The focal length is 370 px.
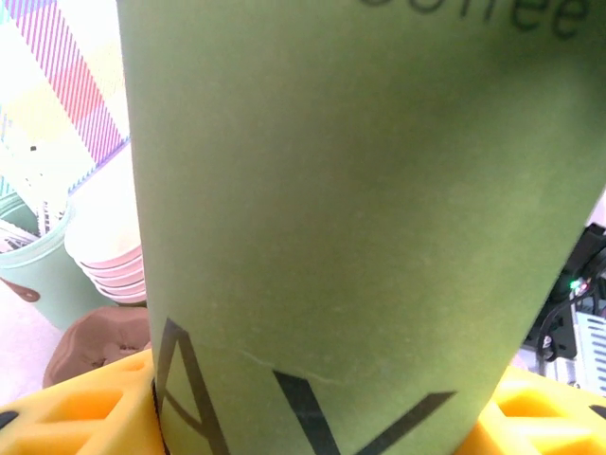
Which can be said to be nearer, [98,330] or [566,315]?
[98,330]

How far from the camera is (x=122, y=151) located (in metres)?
0.751

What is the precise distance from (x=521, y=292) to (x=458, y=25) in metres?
0.032

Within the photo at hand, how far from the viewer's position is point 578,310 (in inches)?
18.35

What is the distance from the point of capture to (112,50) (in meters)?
0.720

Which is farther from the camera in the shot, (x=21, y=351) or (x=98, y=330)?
(x=21, y=351)

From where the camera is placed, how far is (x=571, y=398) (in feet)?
0.211

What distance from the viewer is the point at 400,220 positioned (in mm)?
40

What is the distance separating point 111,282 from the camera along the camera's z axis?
1.184 feet

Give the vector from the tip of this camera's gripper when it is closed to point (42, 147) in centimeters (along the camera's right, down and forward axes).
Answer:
(-27.3, -12.2, 30.0)

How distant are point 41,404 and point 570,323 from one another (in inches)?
21.33

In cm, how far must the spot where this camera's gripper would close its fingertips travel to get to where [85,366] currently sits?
37.5

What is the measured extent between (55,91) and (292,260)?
0.754 m

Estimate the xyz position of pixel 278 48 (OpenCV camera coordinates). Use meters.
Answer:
(-0.002, -0.018, 0.036)

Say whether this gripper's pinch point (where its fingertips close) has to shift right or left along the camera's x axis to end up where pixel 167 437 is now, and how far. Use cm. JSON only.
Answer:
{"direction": "left", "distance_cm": 2.3}

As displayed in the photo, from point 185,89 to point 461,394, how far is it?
5.3 cm

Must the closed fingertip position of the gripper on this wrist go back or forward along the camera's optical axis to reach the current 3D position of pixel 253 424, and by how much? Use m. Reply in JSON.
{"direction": "back", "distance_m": 0.040}

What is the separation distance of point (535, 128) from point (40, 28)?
0.762m

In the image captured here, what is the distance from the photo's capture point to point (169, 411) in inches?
2.56

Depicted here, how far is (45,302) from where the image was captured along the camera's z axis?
0.432 metres

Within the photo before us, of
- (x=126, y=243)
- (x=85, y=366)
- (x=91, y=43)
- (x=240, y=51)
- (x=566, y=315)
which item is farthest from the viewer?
(x=91, y=43)

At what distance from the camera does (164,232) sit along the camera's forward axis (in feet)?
0.169

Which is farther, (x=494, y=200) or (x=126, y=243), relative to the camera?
(x=126, y=243)

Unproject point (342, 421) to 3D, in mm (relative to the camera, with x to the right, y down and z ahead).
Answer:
(6, 26, 51)

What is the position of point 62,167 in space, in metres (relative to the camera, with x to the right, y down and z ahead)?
(-0.429, -0.112, 0.673)

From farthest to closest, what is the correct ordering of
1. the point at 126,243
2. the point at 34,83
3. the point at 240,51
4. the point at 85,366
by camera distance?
the point at 34,83
the point at 85,366
the point at 126,243
the point at 240,51
